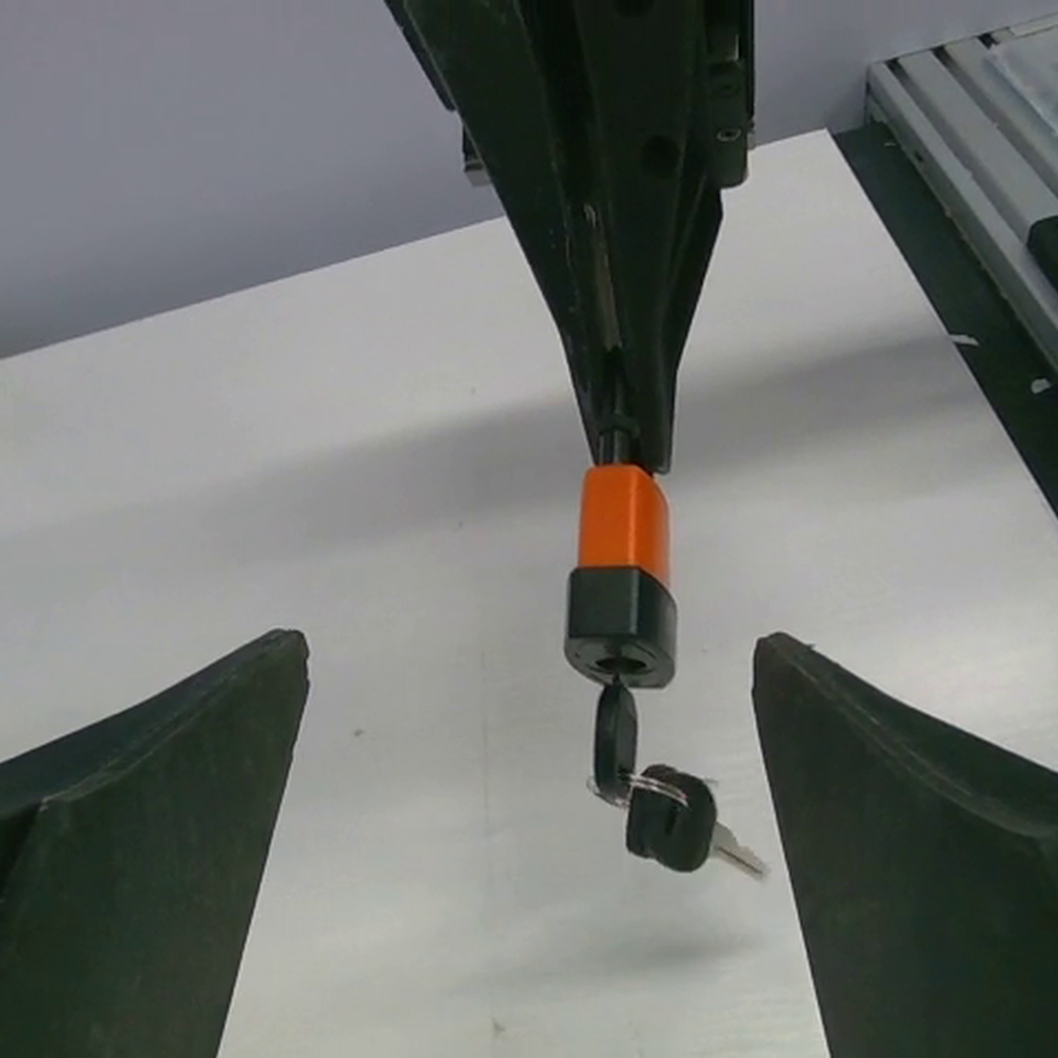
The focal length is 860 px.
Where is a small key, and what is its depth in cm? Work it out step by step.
Pixel: (677, 832)
Endpoints: (682, 871), (713, 796)
Span in the image = sqrt((713 - 682)^2 + (871 - 796)^2) = 81 px
Actual span ≈ 1.8 cm
Distance = focal length * actual span / span in the image = 860 * 1.8 / 81 = 19.1 cm
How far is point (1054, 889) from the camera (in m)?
0.063
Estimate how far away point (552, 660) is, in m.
0.356
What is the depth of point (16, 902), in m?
0.068
